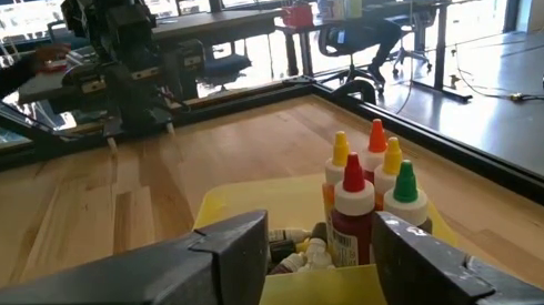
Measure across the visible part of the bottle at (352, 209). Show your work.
Physical span ≈ 2.5 cm
Edge pixels: (334, 209), (372, 211)
Apparent span = √((372 − 334)² + (211 − 209)²) = 38 px
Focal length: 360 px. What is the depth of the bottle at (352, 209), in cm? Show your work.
Depth = focal length × physical span ÷ apparent span = 360 × 2.5 ÷ 38 = 23.7 cm
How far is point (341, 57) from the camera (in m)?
3.517
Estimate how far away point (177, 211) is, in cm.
43.8
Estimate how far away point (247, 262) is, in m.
0.079
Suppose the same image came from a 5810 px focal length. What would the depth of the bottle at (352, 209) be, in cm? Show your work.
Depth = focal length × physical span ÷ apparent span = 5810 × 2.5 ÷ 38 = 382.2 cm
